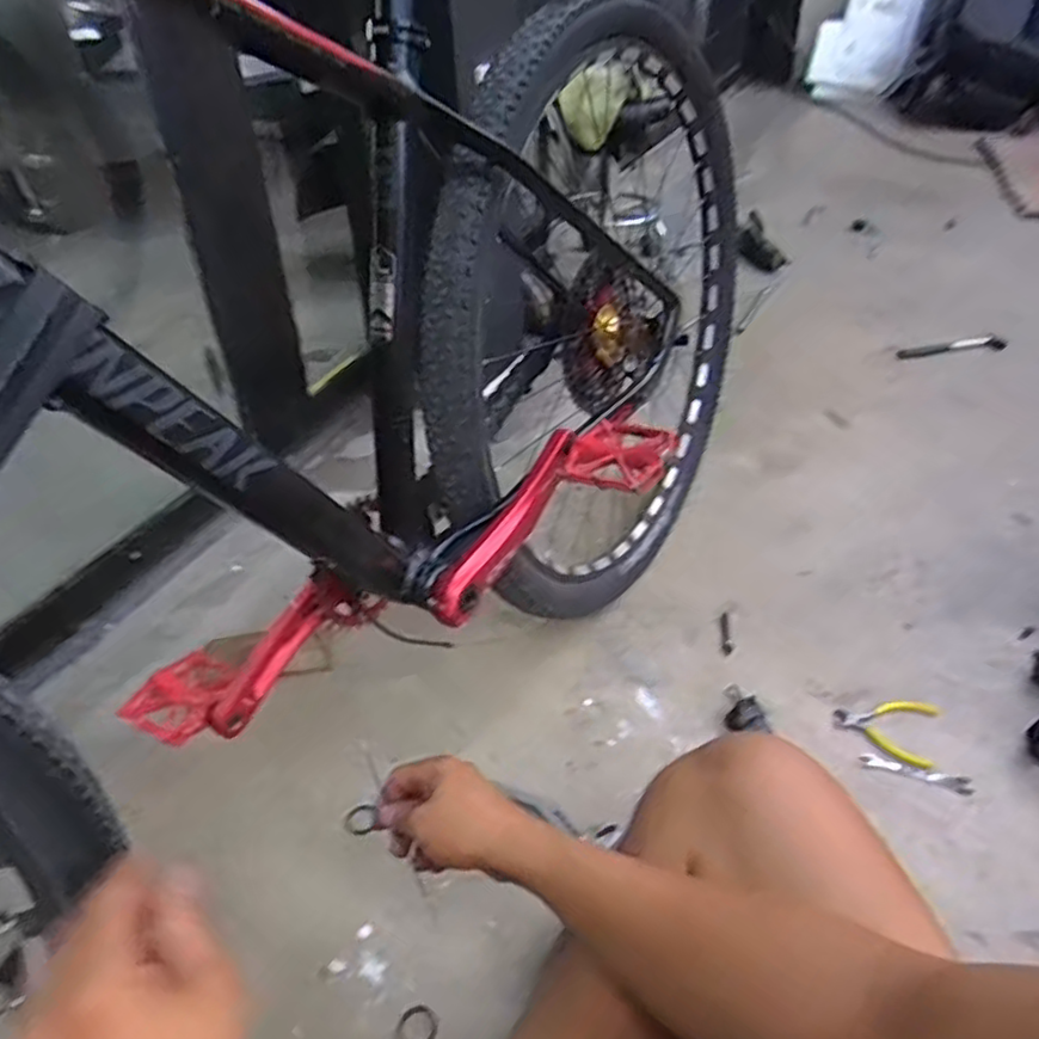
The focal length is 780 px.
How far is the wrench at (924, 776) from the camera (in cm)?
86.7
